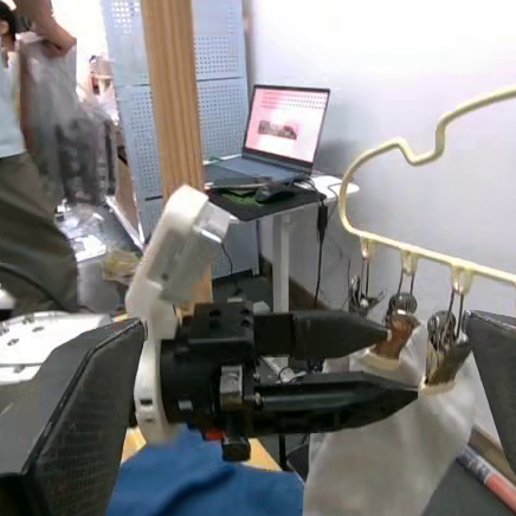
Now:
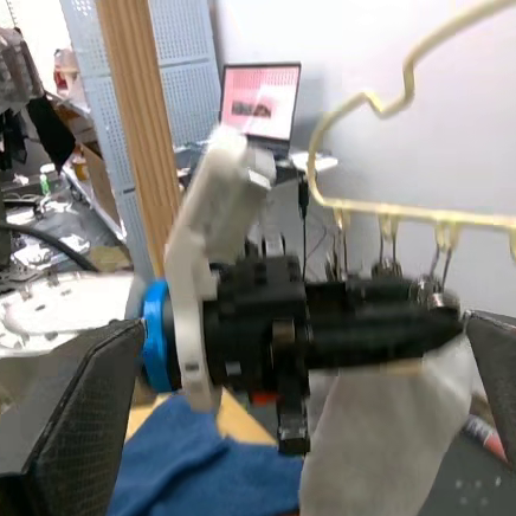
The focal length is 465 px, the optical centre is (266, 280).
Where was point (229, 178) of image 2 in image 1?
moved
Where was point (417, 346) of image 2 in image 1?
moved
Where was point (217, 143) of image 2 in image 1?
moved
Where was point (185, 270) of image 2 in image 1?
moved
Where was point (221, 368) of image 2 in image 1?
moved
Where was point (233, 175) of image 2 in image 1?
moved
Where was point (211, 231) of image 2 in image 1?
moved
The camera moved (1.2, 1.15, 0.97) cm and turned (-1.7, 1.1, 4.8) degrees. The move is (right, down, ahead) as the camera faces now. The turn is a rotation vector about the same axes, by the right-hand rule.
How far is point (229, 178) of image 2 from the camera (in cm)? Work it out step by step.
In image 1: it moved, so can't triangulate
Depth ≈ 16.8 cm
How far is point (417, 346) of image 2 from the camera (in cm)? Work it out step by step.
In image 1: it moved, so can't triangulate
Depth ≈ 17.8 cm
